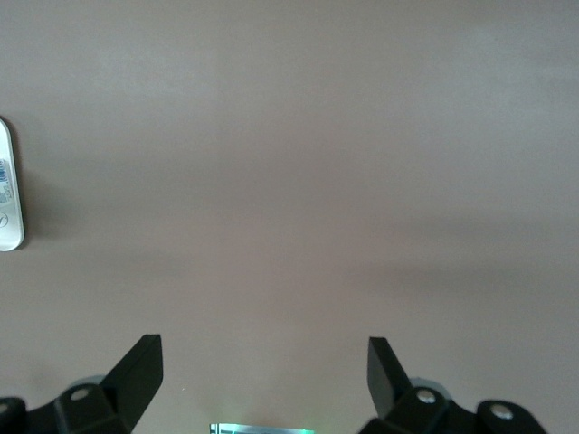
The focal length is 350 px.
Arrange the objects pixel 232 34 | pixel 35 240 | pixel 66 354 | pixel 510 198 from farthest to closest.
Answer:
pixel 66 354 > pixel 35 240 > pixel 510 198 > pixel 232 34

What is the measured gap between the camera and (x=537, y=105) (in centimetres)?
49.5

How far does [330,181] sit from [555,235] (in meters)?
0.360

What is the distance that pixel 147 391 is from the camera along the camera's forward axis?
134 mm

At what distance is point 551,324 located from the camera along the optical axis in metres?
0.575

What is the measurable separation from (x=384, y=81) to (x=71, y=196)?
0.517 meters

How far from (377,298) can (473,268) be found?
16.0 centimetres

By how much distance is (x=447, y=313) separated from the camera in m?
0.579

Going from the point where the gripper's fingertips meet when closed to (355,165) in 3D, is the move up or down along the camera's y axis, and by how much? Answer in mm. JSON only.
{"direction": "up", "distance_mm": 140}

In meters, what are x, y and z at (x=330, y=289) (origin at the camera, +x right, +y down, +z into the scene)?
(0.064, 0.118, 0.577)

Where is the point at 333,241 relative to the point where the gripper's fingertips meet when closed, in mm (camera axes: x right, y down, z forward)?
(77, -22, 394)

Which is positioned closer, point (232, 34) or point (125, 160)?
point (232, 34)

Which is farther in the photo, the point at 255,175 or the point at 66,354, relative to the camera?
the point at 66,354

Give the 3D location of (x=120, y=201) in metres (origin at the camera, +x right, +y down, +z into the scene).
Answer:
(-0.273, -0.028, 0.556)

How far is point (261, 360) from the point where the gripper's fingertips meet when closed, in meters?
0.493

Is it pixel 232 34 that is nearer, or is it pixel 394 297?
pixel 232 34

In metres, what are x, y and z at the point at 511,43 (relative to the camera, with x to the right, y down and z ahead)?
(0.303, -0.241, 0.477)

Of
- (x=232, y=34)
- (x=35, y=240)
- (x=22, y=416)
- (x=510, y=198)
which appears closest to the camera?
(x=22, y=416)

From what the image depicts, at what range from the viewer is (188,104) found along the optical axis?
1.692 feet

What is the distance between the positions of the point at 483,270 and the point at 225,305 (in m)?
0.426

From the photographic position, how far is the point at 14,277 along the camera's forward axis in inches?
23.52

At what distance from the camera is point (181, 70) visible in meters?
0.505

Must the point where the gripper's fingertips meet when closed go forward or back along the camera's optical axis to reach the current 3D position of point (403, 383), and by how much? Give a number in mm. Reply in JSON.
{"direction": "back", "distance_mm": 49}

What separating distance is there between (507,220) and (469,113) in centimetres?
17.6

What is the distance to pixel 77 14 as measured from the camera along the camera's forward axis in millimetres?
493

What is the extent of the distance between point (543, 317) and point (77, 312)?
793mm

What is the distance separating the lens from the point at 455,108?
1.643 feet
